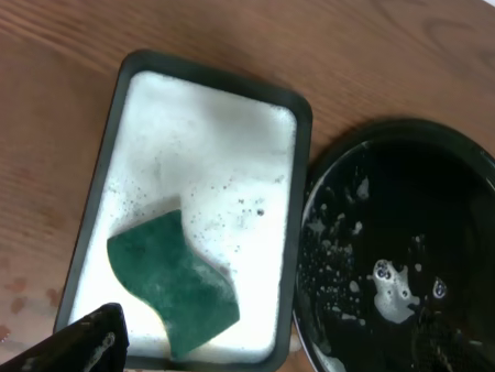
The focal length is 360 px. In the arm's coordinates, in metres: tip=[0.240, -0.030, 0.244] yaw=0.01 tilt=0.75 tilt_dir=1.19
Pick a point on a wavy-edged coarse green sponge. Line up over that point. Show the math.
Wavy-edged coarse green sponge: at (172, 282)
Spot straight below the gripper: (178, 293)
Gap right in the image: about -0.006 m
Gap up in the image: about 0.009 m
Image right, in the arm's axes = (cos(yaw), sin(yaw)) = (cos(0.01), sin(0.01)) = (1.000, 0.010)
Image up, in the arm's axes = (-sin(yaw), cos(yaw)) = (-0.010, 1.000)
Move = gap right * image right + gap up * image up = -0.006 * (1.000, 0.010) + 0.009 * (-0.010, 1.000) = (-0.006, 0.009) m
Target = tip + move = (0.240, -0.030) + (-0.006, 0.009) = (0.234, -0.021) m
Length of the move = sqrt((-0.006)^2 + 0.009^2) = 0.011 m
Lined up to begin with (within 0.02 m)? 0.011 < 0.02, so yes
